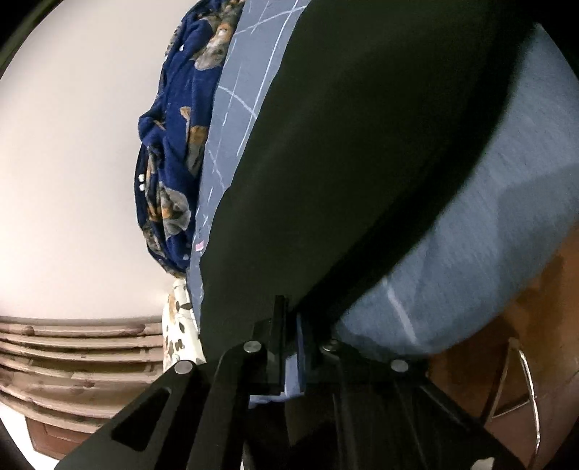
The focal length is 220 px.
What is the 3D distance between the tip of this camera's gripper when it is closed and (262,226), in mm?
51

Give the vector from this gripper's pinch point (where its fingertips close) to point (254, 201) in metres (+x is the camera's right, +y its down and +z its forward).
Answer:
(-0.023, -0.065, 0.014)

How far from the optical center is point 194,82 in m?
0.323

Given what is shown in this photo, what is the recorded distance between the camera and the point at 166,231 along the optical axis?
21.89 inches

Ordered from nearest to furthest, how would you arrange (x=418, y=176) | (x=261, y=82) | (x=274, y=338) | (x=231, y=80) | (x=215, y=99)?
1. (x=418, y=176)
2. (x=274, y=338)
3. (x=261, y=82)
4. (x=231, y=80)
5. (x=215, y=99)

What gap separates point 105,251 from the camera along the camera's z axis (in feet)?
2.367

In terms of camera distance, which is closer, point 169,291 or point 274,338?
point 274,338

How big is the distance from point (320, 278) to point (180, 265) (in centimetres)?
63.8

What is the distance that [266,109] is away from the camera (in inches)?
5.50

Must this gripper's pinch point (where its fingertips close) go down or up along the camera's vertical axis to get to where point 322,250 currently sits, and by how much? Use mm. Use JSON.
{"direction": "up", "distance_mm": 34}

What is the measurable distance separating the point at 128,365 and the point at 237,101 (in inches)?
54.25

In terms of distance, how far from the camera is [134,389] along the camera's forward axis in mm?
830

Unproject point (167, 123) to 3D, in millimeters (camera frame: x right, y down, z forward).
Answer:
(-255, -258, 370)

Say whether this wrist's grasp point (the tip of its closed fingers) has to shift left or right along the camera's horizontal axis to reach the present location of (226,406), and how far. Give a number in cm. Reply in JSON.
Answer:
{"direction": "left", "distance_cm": 1.7}

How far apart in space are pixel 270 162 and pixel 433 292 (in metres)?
0.107

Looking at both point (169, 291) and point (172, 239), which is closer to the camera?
point (172, 239)

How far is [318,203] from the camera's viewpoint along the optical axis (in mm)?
97

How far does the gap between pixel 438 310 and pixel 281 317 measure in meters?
0.069

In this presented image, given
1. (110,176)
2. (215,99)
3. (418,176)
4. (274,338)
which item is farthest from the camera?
(110,176)

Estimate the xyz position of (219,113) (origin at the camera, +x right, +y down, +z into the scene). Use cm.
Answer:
(-11.8, -22.6, 32.3)

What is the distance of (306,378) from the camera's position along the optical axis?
64 millimetres

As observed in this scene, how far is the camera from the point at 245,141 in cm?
21.5

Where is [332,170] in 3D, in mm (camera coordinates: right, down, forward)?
(19, -31, 88)

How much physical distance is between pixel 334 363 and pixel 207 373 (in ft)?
0.151

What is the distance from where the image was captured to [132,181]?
0.586 m

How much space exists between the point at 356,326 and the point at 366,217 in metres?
0.055

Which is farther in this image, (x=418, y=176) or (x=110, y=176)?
(x=110, y=176)
